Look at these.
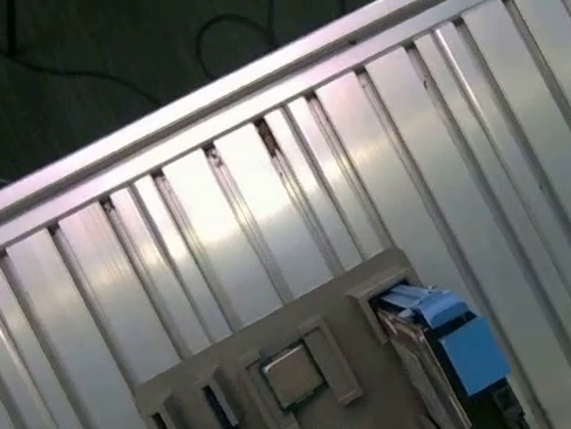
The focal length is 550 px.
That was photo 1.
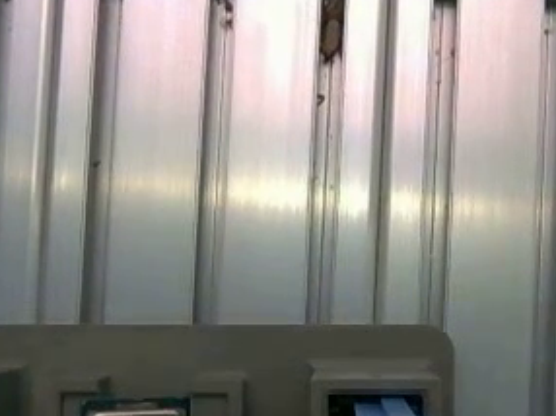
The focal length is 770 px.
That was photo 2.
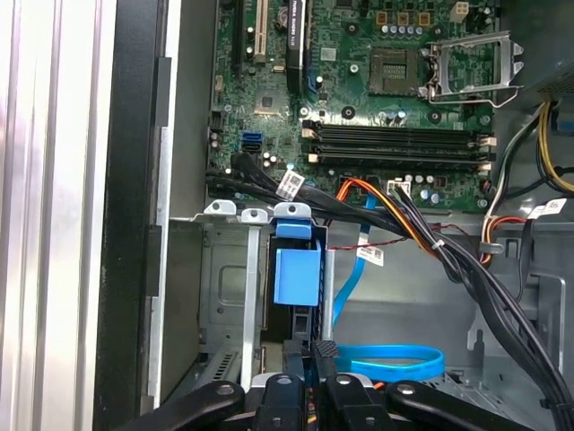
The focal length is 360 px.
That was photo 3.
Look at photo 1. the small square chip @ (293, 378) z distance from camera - 13.9 inches
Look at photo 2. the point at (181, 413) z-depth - 10.1 inches
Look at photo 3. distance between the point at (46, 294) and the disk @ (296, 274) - 11.4 inches
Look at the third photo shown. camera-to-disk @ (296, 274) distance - 6.5 inches
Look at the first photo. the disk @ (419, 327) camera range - 8.9 inches
